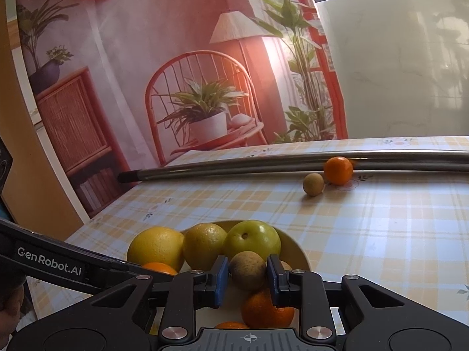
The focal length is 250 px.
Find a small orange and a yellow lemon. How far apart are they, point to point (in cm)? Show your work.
Small orange: at (338, 168), depth ~ 28.6 cm
Yellow lemon: at (159, 244), depth ~ 21.2 cm
Offset in the image plane ~ 20.8 cm
Depth offset = 28.6 - 21.2 = 7.4 cm
Straight-line distance = sqrt(offset in the image plane**2 + depth offset**2) = sqrt(20.8**2 + 7.4**2) = 22.1 cm
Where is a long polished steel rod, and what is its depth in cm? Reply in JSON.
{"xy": [453, 161], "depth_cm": 22.3}
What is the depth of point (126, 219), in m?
0.417
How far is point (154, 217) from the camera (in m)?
0.388
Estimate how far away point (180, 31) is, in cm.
67.0
